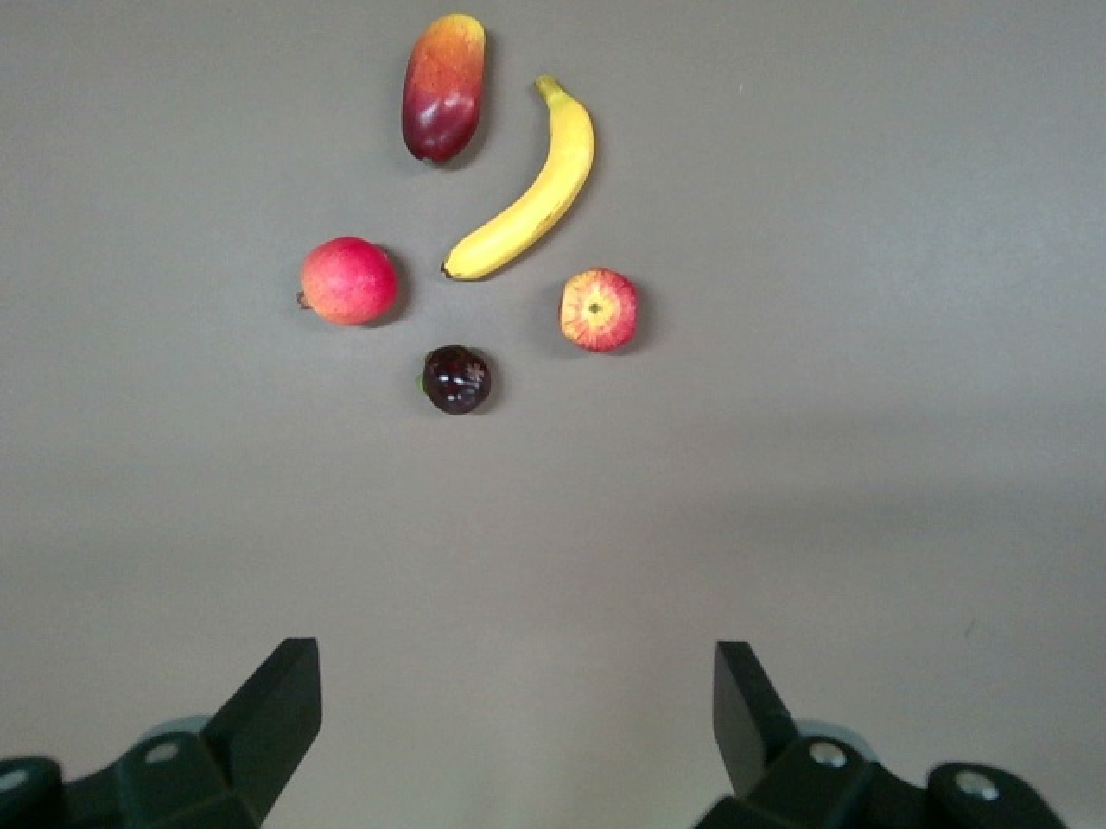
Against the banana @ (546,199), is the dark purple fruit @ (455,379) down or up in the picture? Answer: down
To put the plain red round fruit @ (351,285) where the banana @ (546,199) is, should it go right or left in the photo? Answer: right
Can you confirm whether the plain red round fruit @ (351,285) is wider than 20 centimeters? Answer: No
